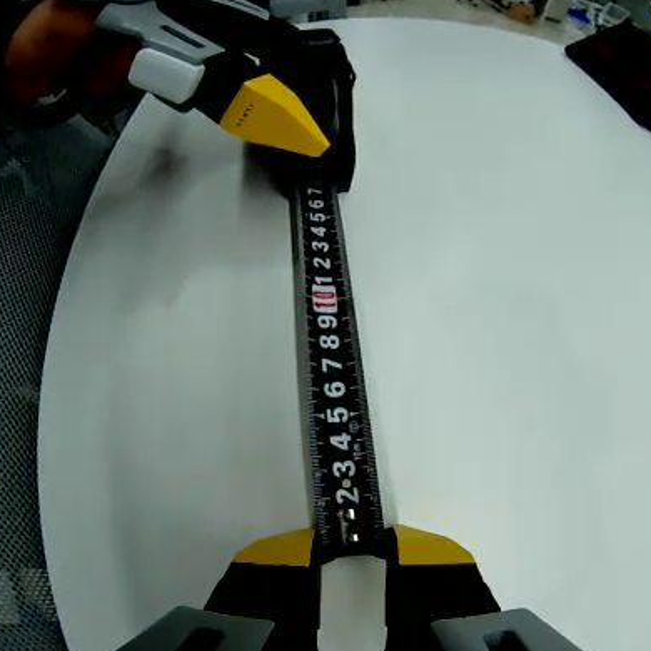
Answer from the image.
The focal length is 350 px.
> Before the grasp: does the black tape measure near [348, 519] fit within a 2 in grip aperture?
Yes.
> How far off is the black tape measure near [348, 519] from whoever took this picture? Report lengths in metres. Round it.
Depth: 0.11 m.
